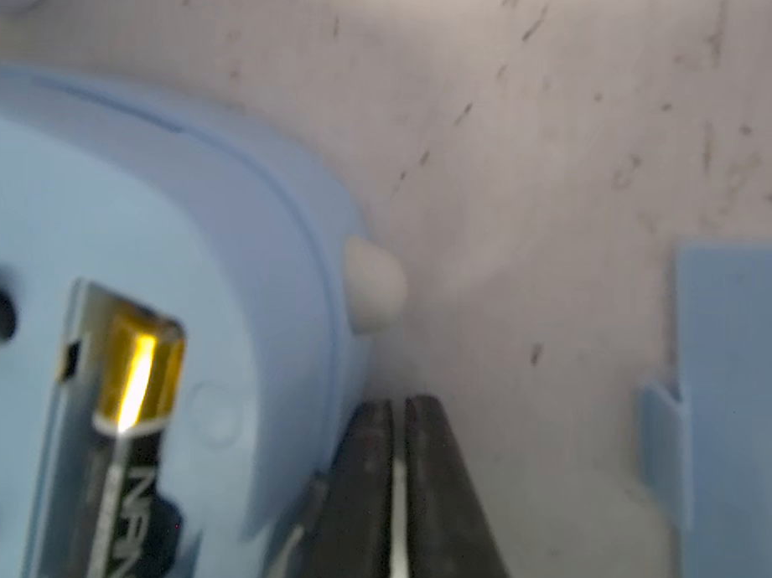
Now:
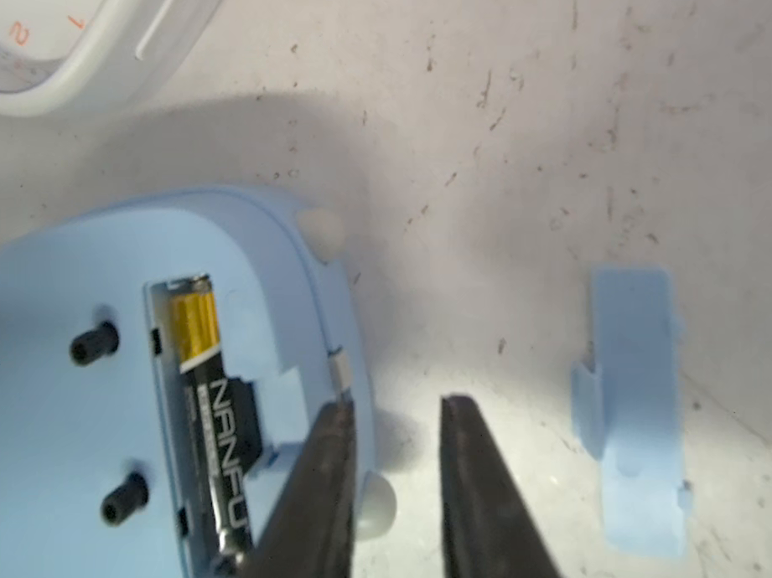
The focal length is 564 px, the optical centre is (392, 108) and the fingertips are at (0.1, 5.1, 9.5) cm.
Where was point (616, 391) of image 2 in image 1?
[710, 425]
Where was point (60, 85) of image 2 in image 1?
out of view
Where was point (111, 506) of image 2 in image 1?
out of view
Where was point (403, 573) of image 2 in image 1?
out of view
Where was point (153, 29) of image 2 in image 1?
out of view
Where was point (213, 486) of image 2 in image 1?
out of view
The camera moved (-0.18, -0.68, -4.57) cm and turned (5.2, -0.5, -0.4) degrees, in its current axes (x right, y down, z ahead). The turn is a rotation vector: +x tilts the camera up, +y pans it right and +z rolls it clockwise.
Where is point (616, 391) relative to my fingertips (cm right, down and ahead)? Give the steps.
Same point in image 1: (710, 425)
Lens distortion: small
With the camera's turn undone = (710, 425) rotated by (-5.2, 0.5, 0.4) degrees = (733, 501)
Shift in x = 733 - 616 = 117 px
Pixels from centre = 733 - 392 = 341 px
Depth = (focal length · move right - pixels from centre · move ahead) / shift = (564 · (-0.18) - 341 · (-4.57)) / 117 = (-101.52 - (-1558.37)) / 117 = 1456.85 / 117 = 12.5 cm
Right of the camera ≈ 5.0 cm
Down from the camera ≈ 5.9 cm
Offset = (right, down, depth) - fingertips = (5.0, 5.9, 12.5) - (0.1, 5.1, 9.5) = (4.9, 0.8, 3.0) cm
Would closing now pinch that exact spot? no
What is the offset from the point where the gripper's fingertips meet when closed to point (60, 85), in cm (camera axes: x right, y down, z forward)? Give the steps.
Same point in image 1: out of view, so can't triangulate
Depth ≈ 12.9 cm
Right of the camera = (x - centre x) · depth / focal length = (60 - 392) · 12.9 / 564 = -7.6 cm
Down from the camera = (y - centre y) · depth / focal length = (85 - 108) · 12.9 / 564 = -0.5 cm
Offset = (right, down, depth) - fingertips = (-7.6, -0.5, 12.9) - (0.1, 5.1, 9.5) = (-7.7, -5.6, 3.4) cm
Would closing now pinch that exact spot? no
